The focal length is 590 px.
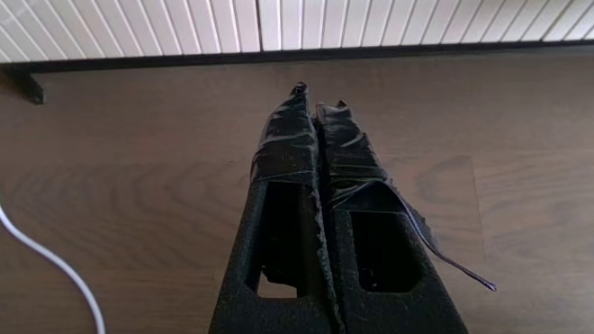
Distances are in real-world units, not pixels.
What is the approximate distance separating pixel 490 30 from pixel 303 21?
203 millimetres

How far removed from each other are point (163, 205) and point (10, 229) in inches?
8.02

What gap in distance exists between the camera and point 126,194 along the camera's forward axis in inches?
29.64

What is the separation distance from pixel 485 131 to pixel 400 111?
10.8 centimetres

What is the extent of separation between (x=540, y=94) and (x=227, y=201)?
0.424 meters

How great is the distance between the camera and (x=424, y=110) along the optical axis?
30.15 inches

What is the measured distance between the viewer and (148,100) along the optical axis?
0.794m

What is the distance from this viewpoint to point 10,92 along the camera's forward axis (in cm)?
79.8

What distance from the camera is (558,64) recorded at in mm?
784

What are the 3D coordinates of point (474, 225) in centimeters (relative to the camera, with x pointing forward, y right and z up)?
(71.9, 21.1, -6.9)

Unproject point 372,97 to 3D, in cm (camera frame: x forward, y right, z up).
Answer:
(77.3, 9.7, 9.1)

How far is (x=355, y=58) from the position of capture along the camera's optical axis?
2.591ft

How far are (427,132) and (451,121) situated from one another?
3.4 cm

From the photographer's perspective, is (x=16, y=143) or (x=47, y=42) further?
(x=16, y=143)

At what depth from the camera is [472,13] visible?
0.610 meters

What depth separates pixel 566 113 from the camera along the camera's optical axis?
762mm

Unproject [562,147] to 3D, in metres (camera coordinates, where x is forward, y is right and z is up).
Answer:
(0.749, 0.327, 0.025)

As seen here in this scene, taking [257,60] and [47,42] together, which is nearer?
[47,42]

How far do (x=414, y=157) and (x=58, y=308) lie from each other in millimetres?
483

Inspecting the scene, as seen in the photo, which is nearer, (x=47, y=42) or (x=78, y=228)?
(x=47, y=42)

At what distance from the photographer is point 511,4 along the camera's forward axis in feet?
1.958
